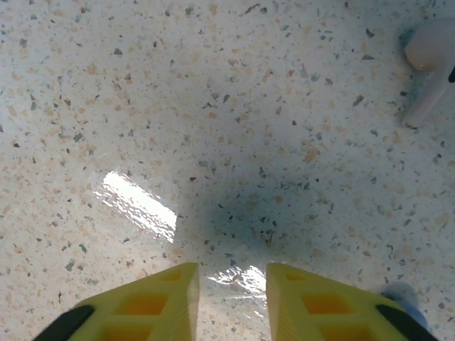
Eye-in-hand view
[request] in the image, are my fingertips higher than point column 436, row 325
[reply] Yes.
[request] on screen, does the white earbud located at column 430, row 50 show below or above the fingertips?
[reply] In the picture, the white earbud located at column 430, row 50 is above the fingertips.
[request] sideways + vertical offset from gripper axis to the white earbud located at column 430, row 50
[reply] 6.1 cm to the right and 6.9 cm up should do it.
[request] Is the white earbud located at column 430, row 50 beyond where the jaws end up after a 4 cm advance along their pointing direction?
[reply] no
